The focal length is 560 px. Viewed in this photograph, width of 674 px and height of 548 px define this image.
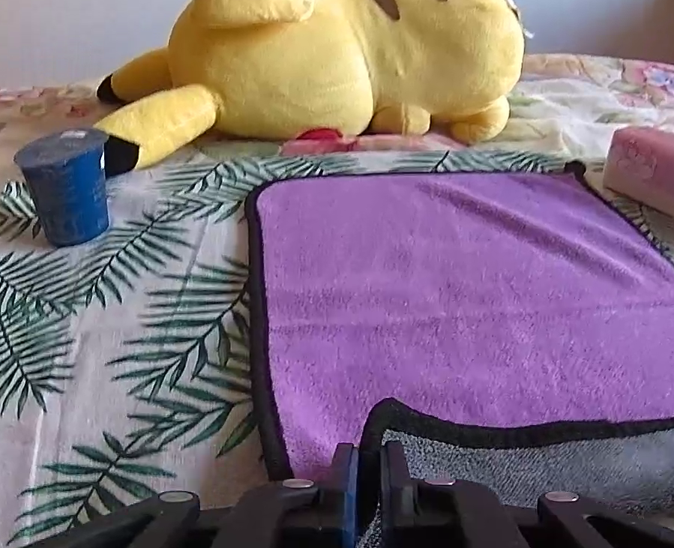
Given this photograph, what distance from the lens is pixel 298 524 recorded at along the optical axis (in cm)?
8.9

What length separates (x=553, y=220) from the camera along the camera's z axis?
0.382 meters

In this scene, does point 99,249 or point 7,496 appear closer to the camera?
point 7,496

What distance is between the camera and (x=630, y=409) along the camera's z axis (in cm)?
23.1

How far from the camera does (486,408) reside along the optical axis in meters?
0.234

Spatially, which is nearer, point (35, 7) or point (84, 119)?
point (84, 119)

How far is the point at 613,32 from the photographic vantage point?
154.0 cm

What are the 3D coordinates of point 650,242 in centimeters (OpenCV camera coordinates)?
(22.9, -2.8, 36.6)

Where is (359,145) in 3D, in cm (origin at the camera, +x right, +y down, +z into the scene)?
(2.1, -12.8, 54.5)

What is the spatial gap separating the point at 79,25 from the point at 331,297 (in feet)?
4.884

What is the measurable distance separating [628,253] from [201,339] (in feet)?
0.930

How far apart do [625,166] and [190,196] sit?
1.172 ft

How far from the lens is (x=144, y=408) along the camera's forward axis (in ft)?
0.773

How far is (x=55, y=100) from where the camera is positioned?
2.261 ft

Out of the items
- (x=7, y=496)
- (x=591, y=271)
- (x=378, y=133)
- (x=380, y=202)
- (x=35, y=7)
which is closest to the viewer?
(x=7, y=496)

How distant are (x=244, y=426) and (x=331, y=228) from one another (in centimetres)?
17.0

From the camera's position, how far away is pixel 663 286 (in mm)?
317
